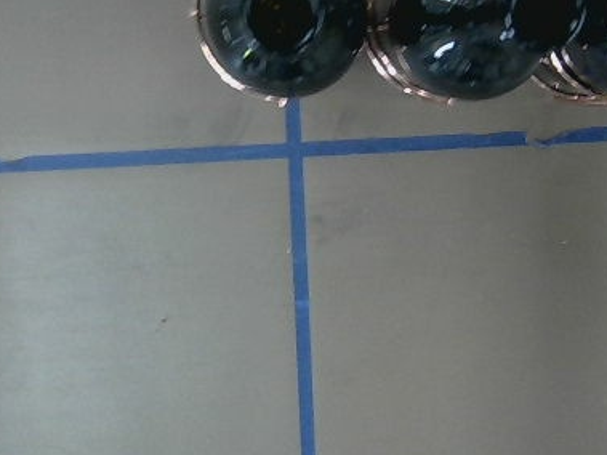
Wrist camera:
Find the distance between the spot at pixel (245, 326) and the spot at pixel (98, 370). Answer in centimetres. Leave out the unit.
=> 10.3
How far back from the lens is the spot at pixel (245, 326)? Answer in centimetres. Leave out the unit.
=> 50.6
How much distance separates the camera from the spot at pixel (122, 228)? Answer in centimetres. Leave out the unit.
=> 49.6
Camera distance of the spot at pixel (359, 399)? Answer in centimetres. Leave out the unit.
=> 51.4
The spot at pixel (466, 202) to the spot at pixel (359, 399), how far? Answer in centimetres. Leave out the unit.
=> 15.3
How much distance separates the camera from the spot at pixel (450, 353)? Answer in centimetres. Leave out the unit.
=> 50.7
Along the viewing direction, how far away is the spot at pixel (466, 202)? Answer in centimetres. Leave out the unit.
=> 48.9
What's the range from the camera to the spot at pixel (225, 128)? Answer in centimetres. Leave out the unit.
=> 48.3
